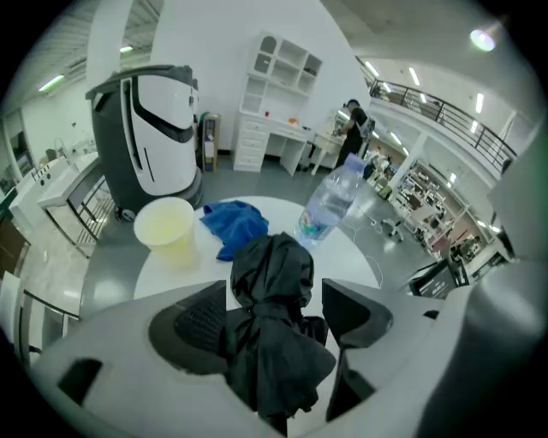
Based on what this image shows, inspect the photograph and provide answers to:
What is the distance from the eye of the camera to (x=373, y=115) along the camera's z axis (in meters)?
3.332

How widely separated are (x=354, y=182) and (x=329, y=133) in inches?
107.03

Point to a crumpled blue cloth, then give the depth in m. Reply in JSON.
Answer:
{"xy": [233, 221], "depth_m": 0.233}

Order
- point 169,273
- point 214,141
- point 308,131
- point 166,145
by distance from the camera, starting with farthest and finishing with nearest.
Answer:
point 308,131 > point 214,141 > point 166,145 > point 169,273

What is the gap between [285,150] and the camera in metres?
2.175

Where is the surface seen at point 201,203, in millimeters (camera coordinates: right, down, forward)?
(-684, -141, 1127)

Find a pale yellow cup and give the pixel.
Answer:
[166,226]

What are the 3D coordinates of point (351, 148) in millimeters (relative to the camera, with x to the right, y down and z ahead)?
(1293, -1165, 1815)

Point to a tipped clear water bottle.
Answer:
(330, 206)

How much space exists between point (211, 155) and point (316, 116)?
191.8 cm

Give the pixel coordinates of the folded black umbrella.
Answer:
[272,334]

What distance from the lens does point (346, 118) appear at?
203.2 cm

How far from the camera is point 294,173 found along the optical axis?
2.207m

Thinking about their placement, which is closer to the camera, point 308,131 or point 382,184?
point 308,131

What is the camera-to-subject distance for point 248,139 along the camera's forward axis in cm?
143.5

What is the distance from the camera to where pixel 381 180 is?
140.93 inches

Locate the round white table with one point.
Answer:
(339, 263)

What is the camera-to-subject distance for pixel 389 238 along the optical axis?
173.7 centimetres

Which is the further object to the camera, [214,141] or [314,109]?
[314,109]

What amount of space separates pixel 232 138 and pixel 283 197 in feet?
4.183

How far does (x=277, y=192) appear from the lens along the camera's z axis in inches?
63.66

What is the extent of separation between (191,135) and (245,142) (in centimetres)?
80.0
